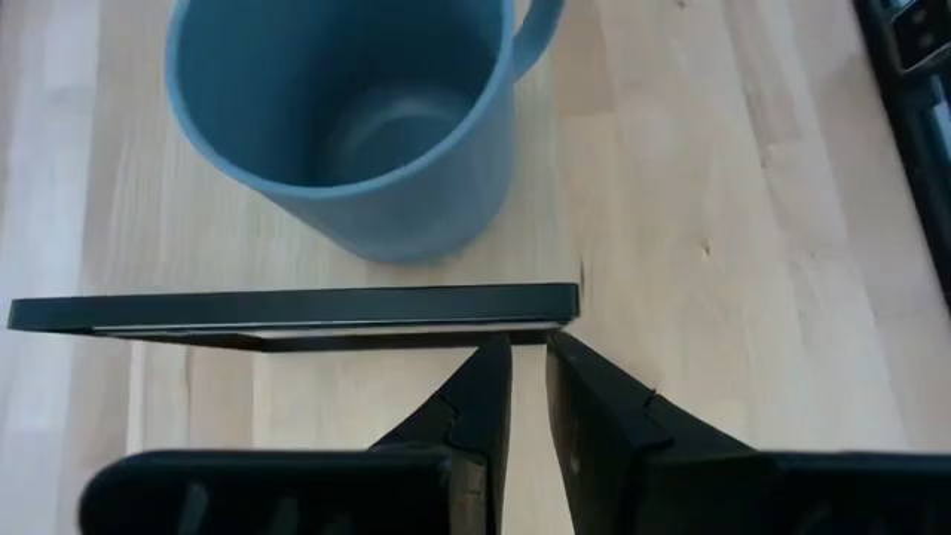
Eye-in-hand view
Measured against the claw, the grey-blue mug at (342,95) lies left.
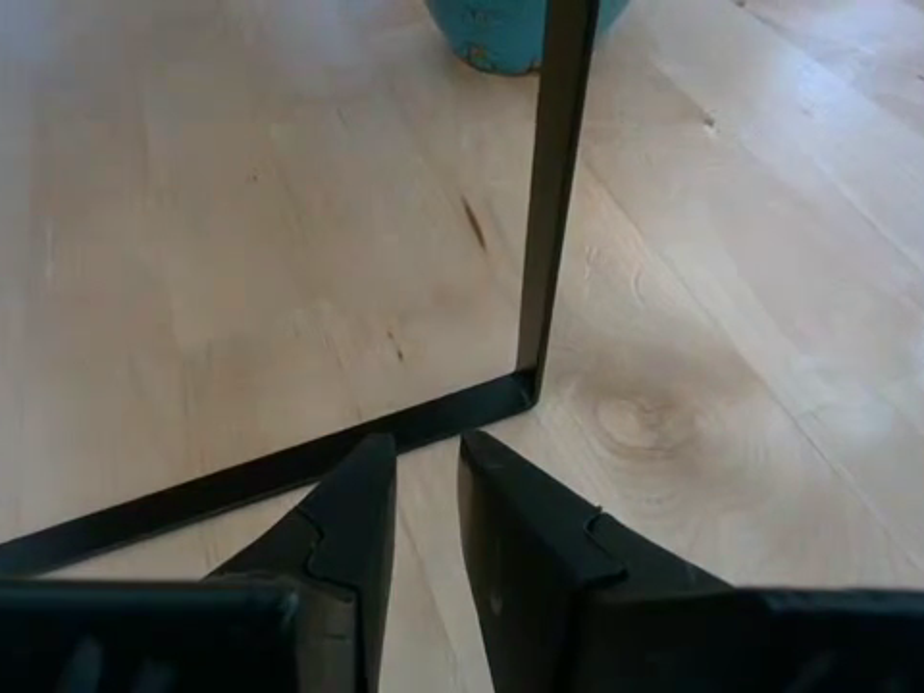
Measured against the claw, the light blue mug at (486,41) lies right.
